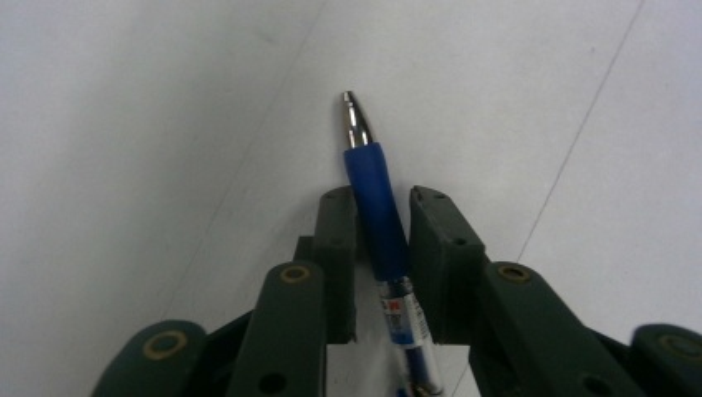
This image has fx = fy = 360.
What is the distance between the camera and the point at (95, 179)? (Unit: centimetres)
10
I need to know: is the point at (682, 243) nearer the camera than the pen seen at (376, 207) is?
no
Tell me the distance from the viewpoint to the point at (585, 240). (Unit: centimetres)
12
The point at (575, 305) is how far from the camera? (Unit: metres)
0.12
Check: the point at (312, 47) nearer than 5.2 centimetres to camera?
no
